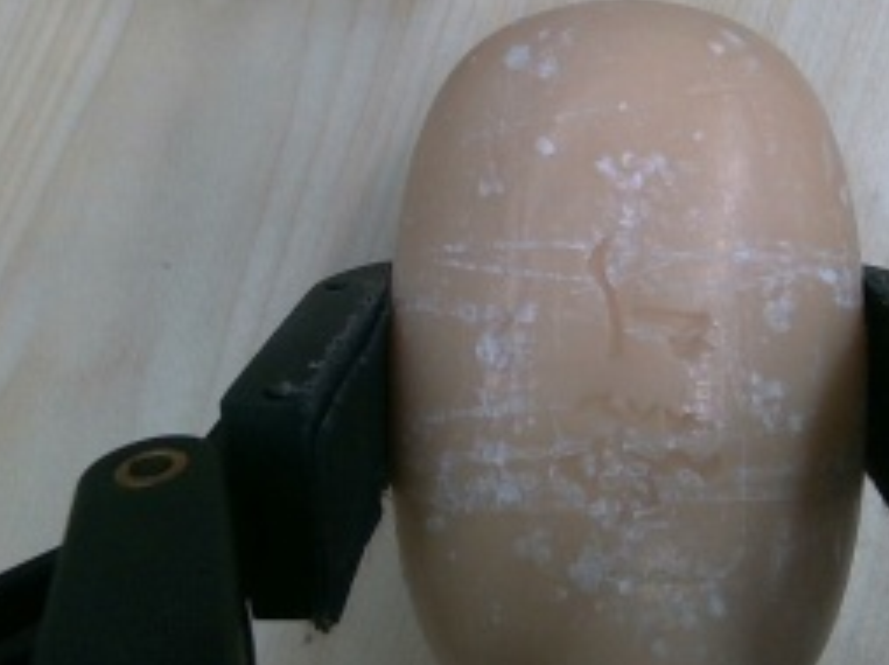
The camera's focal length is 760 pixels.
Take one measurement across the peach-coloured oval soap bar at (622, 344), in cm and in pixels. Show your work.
Physical span ≈ 5.1 cm
Edges: (397, 344), (862, 344)
Span in pixels = 862 - 397 = 465 px
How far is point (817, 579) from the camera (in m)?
0.079
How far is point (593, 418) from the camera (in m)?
0.073
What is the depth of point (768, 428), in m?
0.076
